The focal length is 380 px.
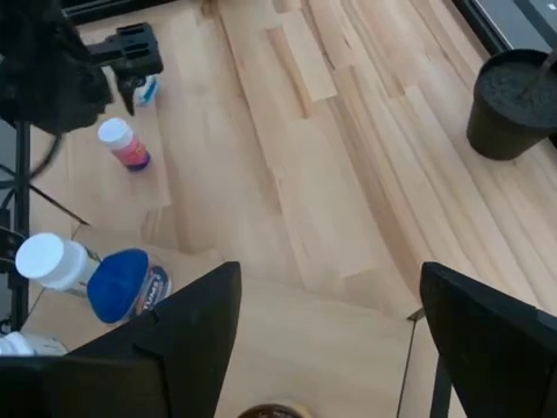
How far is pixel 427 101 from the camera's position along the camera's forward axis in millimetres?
549

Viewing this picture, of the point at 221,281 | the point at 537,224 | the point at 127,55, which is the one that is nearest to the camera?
the point at 221,281

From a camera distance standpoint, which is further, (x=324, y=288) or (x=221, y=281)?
(x=324, y=288)

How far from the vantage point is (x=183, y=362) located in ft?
0.220

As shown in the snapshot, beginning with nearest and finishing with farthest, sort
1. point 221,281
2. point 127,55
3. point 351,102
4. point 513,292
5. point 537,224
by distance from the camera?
point 221,281 < point 127,55 < point 513,292 < point 537,224 < point 351,102

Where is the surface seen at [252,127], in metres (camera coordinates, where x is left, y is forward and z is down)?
(0.037, 0.560, -0.121)

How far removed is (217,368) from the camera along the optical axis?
0.085 m

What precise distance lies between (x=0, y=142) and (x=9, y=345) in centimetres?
38.6

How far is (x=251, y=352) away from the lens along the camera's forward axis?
1.259ft

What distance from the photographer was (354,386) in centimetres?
35.9

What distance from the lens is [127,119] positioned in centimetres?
59.0

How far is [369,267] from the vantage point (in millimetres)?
453

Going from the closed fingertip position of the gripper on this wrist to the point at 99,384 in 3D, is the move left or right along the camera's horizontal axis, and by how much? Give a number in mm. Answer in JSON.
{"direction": "left", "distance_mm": 37}

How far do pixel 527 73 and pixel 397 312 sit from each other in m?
0.337

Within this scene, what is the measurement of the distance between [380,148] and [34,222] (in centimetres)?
48.6

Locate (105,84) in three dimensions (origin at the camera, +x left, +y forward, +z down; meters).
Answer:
(0.147, 0.329, -0.106)

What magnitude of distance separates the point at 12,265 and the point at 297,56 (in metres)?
0.496

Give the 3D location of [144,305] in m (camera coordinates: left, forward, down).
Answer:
(0.128, 0.369, 0.094)

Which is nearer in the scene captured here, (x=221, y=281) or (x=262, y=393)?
(x=221, y=281)

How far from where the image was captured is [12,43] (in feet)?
0.957

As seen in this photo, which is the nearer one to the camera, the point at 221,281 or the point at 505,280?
the point at 221,281

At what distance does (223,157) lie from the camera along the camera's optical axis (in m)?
0.542

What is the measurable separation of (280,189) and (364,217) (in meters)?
0.119

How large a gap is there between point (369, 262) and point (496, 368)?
393 millimetres

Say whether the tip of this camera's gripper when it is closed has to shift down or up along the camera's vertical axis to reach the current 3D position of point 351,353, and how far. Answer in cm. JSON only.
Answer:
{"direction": "down", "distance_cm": 12.6}

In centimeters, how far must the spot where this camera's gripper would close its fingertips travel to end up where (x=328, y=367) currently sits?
29.7

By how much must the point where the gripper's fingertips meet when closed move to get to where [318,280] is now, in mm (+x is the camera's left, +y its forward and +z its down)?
(-32, 345, 67)
